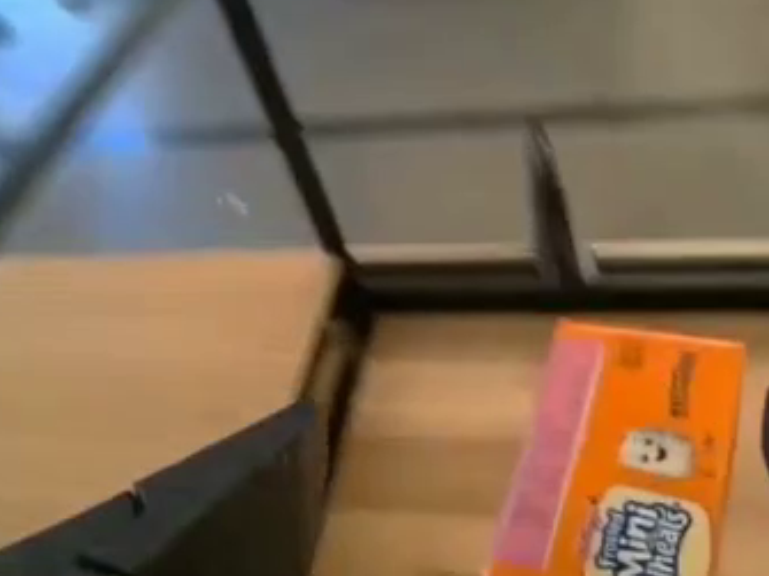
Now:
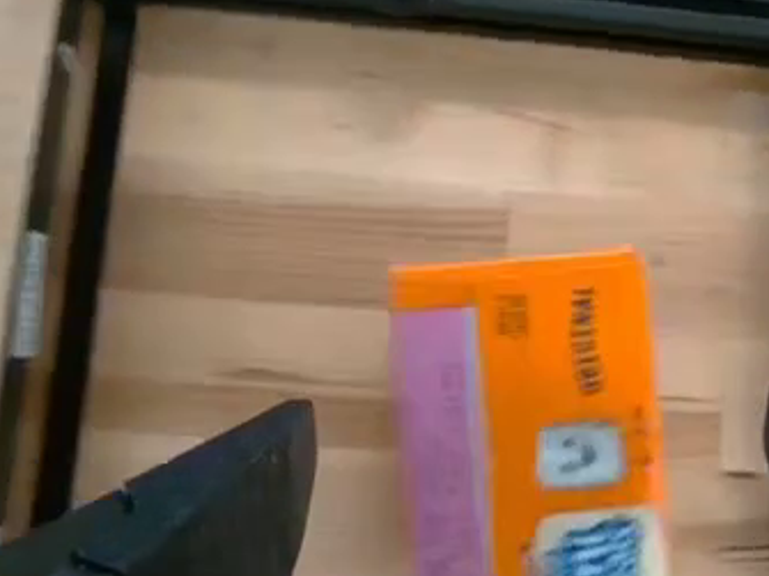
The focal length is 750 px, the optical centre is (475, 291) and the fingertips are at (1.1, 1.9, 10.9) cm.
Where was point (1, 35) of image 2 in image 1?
[288, 309]
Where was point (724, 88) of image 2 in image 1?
out of view
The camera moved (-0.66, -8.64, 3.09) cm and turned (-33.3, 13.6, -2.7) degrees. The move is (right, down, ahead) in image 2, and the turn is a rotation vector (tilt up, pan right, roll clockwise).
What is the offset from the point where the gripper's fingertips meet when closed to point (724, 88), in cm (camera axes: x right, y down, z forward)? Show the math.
Match in image 1: out of view, so can't triangulate
Depth by eye ≈ 26.3 cm
Right of the camera = (x − centre x) × depth / focal length = (724 − 475) × 26.3 / 750 = 8.7 cm
Down from the camera = (y − centre y) × depth / focal length = (88 − 291) × 26.3 / 750 = -7.1 cm
From the fingertips = (right, down, depth) − fingertips = (8.7, -7.1, 26.3) − (1.1, 1.9, 10.9) = (7.6, -9.0, 15.4) cm
Between the fingers? no
